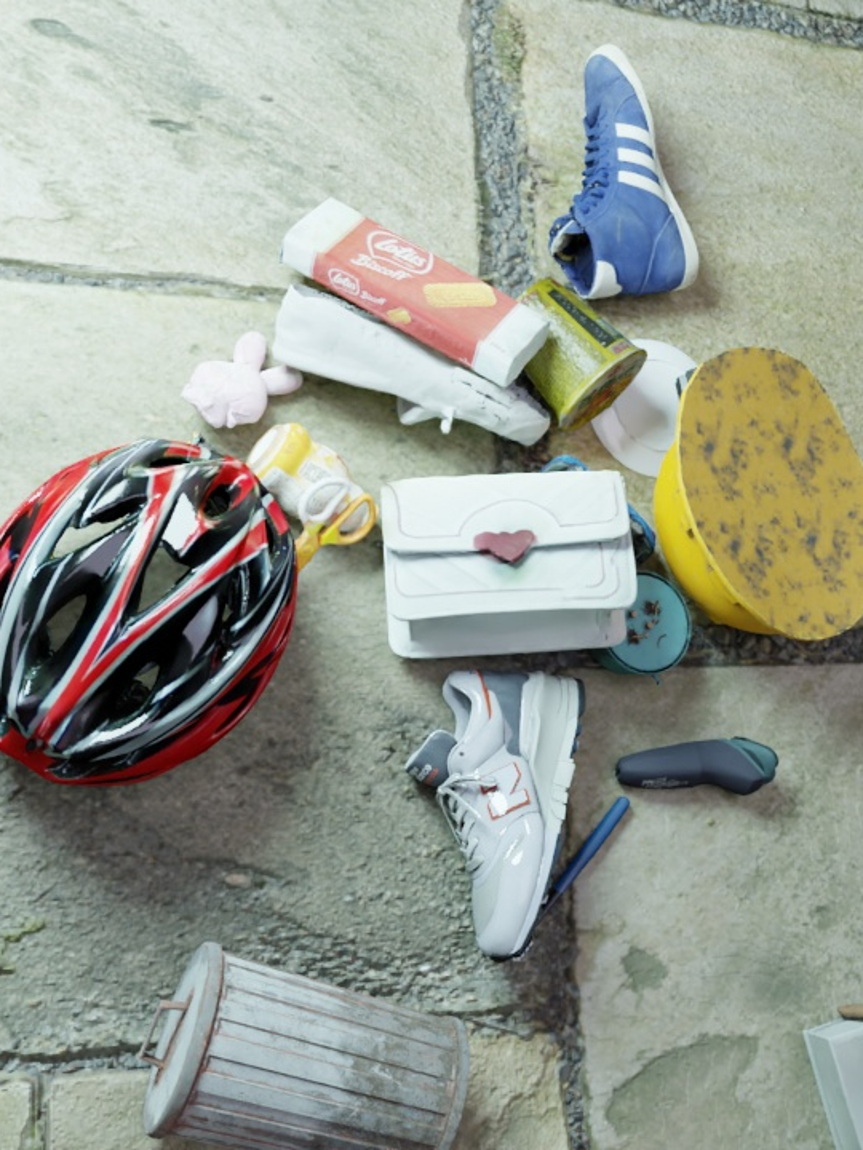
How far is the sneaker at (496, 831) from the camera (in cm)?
115.2
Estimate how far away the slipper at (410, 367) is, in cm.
121.9
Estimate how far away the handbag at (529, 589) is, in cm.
117.1
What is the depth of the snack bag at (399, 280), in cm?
121.8
